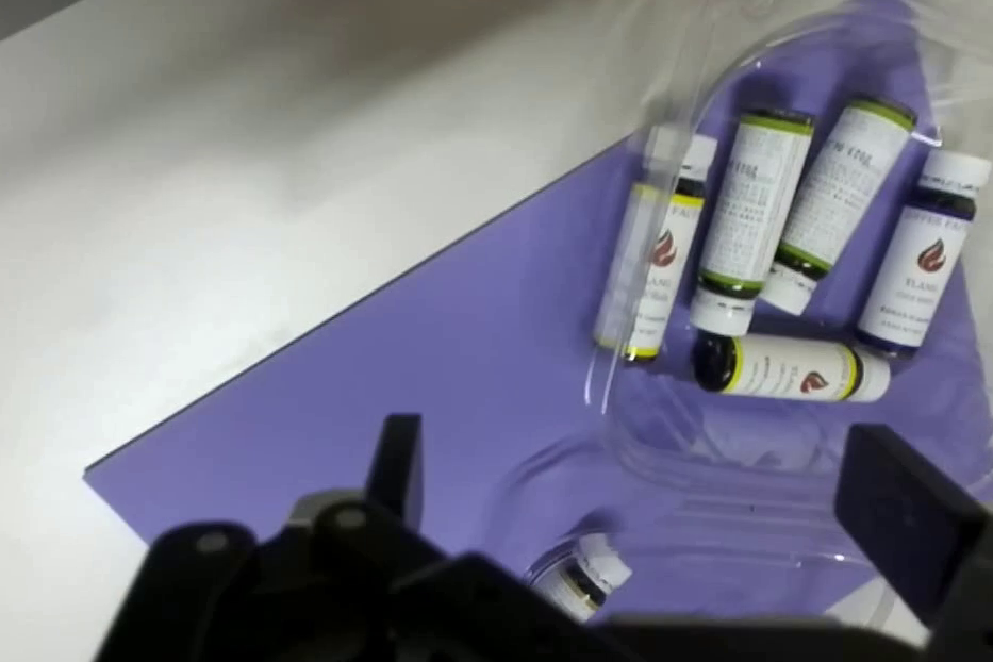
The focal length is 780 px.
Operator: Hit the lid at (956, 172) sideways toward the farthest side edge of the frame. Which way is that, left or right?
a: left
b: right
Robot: a
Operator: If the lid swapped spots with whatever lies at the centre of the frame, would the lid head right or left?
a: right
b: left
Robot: b
